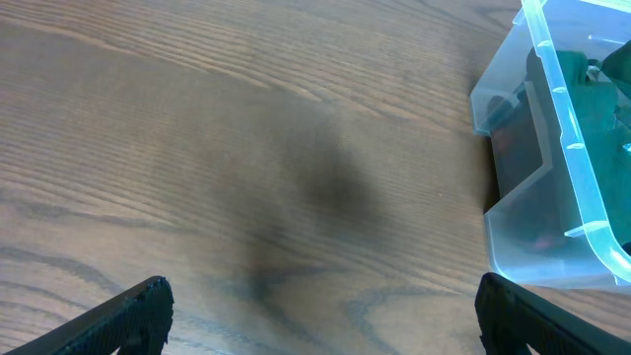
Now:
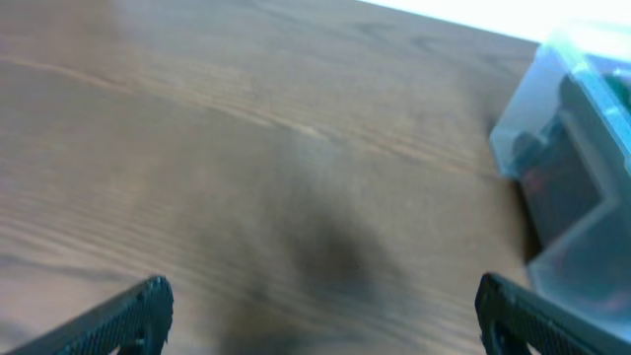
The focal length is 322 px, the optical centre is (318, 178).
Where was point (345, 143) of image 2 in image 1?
[335, 103]
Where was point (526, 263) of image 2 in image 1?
[484, 211]
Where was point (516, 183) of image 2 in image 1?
[487, 140]
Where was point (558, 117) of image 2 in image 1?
[524, 85]
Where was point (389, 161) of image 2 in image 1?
[375, 120]
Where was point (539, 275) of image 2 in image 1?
[491, 221]
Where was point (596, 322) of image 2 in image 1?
[525, 257]
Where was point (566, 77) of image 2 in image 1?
[532, 50]
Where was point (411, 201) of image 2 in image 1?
[392, 157]
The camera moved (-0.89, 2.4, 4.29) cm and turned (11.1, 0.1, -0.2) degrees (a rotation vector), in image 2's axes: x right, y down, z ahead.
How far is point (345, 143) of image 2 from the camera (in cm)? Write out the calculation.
Same point in image 1: (335, 103)
Lens distortion: small
Corrected for the turn = (335, 103) rotated by (-11.1, -0.1, 0.2) degrees = (334, 167)
Parallax in y = 167 − 143 = 24 px
Pixels from centre = 167 − 178 = -11 px
Depth = (focal length × move down − pixels from centre × move ahead) ÷ parallax = (322 × 2.4 − (-11) × 4.29) ÷ 24 = (772.8 − (-47.19)) ÷ 24 = 819.99 ÷ 24 = 34.2 cm
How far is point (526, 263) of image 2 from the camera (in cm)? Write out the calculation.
Same point in image 1: (484, 211)
Lens distortion: small
Corrected for the turn = (484, 211) rotated by (-11.1, -0.1, 0.2) degrees = (490, 277)
Parallax in x = 490 − 526 = -36 px
Pixels from centre = 490 − 318 = 172 px
Depth = (focal length × move right − pixels from centre × move ahead) ÷ parallax = (322 × (-0.89) − 172 × 4.29) ÷ (-36) = (-286.58 − 737.88) ÷ (-36) = -1024.46 ÷ (-36) = 28.5 cm
